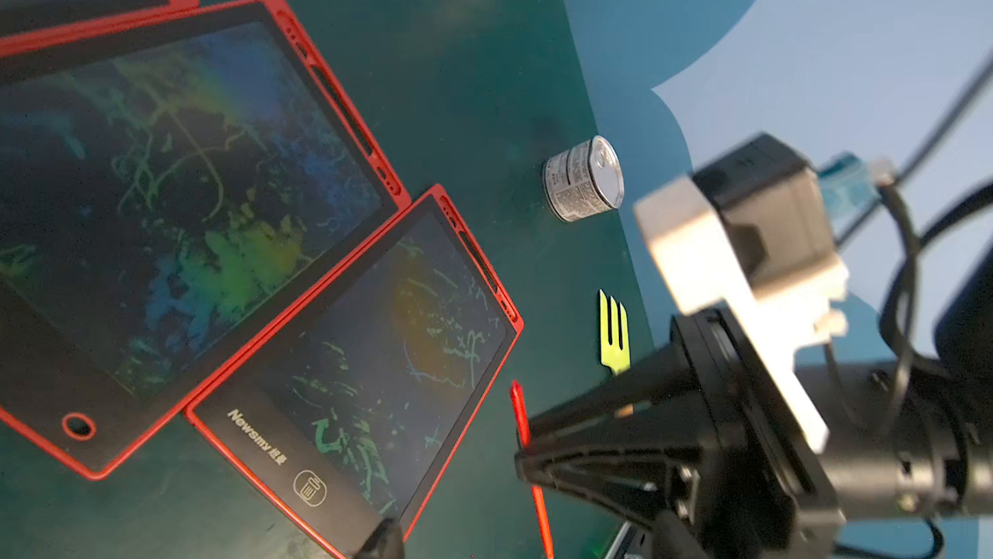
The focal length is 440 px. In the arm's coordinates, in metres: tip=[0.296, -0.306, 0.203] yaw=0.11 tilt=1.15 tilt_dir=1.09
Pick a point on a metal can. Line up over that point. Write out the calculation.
Metal can: at (583, 177)
Where the gripper would land: (214, 494)
Error right in the image: about 0.245 m
Error up in the image: about 0.262 m
Image right, in the arm's axes = (cos(yaw), sin(yaw)) = (cos(0.11), sin(0.11)) = (0.994, 0.110)
Image up, in the arm's axes = (-sin(yaw), cos(yaw)) = (-0.110, 0.994)
Move = error right * image right + error up * image up = 0.245 * (0.994, 0.110) + 0.262 * (-0.110, 0.994) = (0.215, 0.287) m
New position = tip + move = (0.296, -0.306) + (0.215, 0.287) = (0.511, -0.019) m
Distance to move = sqrt(0.215^2 + 0.287^2) = 0.359 m
Lined up before moving (within 0.02 m)? 0.359 >= 0.02, so no
